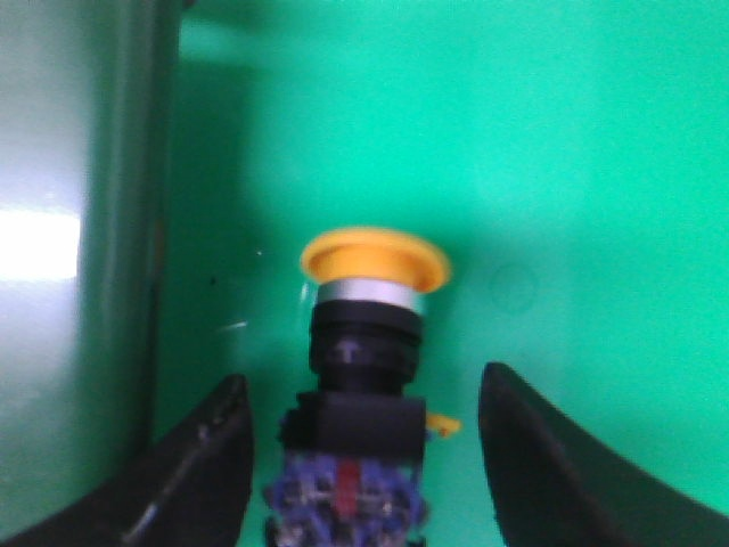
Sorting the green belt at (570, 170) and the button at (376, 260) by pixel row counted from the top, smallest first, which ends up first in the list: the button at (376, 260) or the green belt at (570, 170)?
the green belt
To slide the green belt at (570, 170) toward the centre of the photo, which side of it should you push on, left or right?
right
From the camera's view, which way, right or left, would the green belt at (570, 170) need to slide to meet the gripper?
left
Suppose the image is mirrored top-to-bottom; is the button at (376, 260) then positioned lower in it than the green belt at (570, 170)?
no
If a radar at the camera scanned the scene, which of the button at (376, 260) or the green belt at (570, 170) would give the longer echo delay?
the green belt
